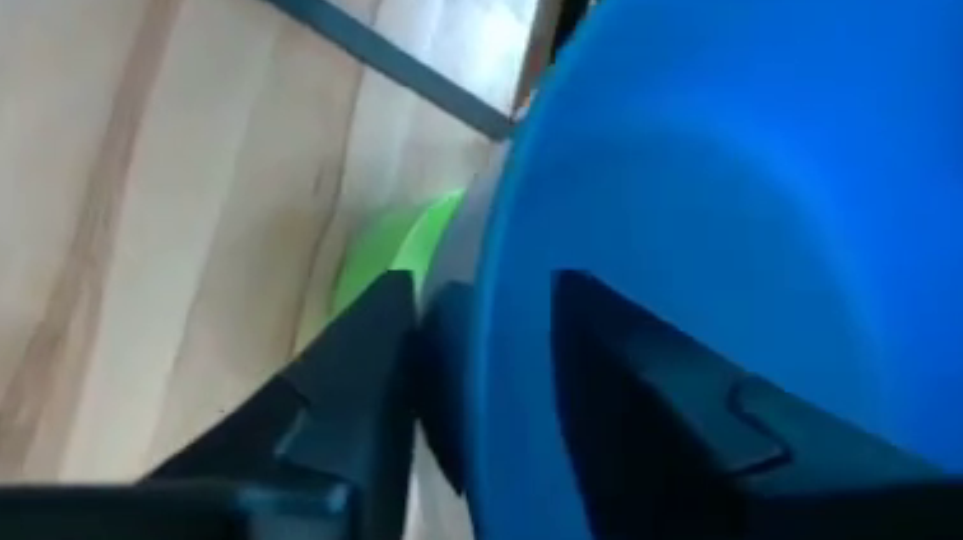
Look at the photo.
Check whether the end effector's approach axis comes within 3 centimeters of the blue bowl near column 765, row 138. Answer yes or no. No
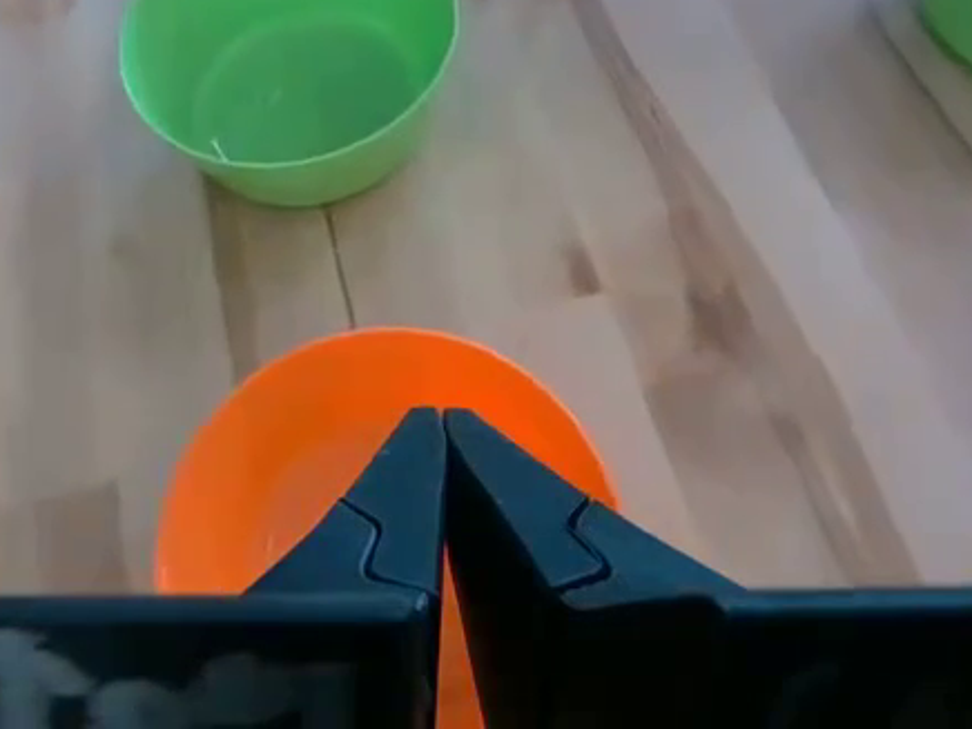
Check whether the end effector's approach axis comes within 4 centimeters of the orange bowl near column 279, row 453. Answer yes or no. No
